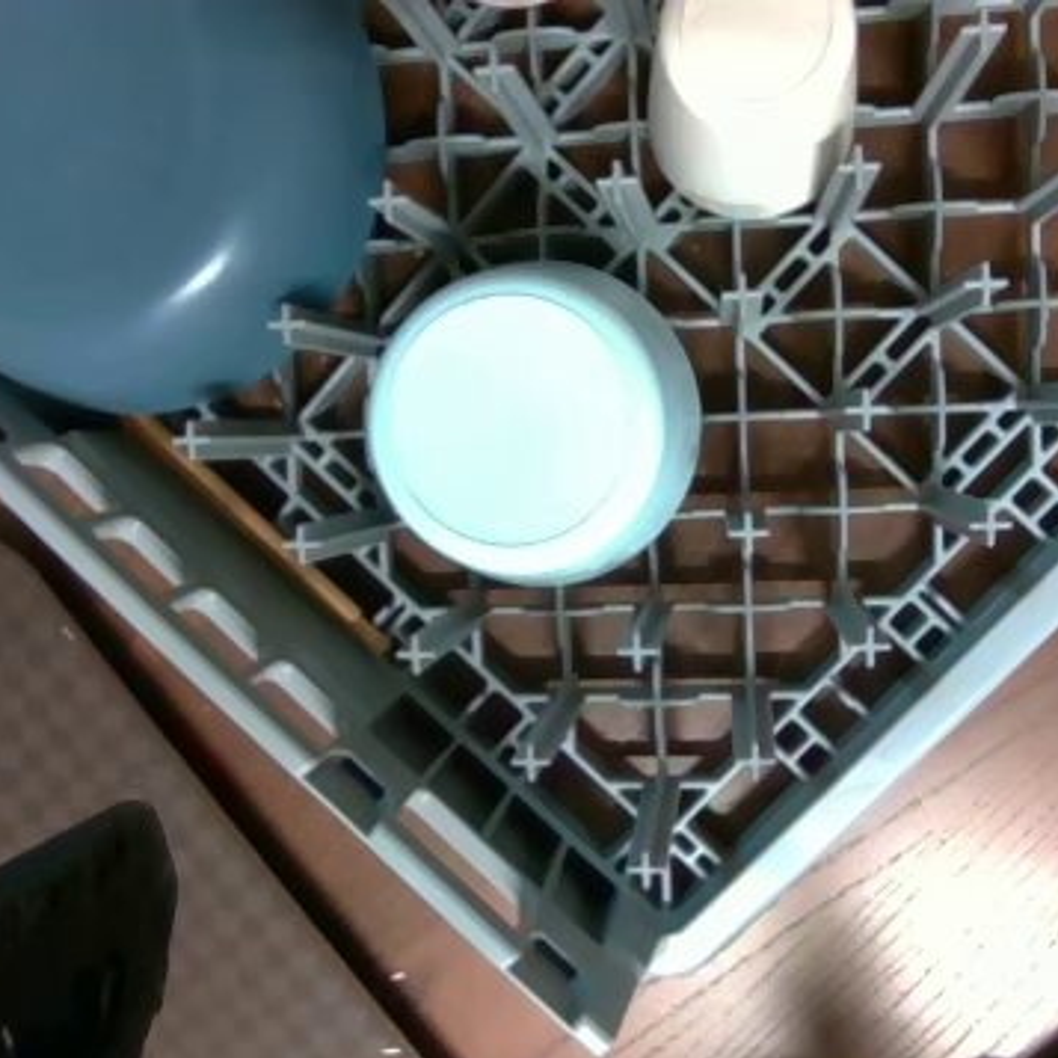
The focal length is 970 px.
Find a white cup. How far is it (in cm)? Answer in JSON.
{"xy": [534, 413], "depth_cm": 30.9}
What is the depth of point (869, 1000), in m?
0.421
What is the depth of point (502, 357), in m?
0.308
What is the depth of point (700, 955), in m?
0.397
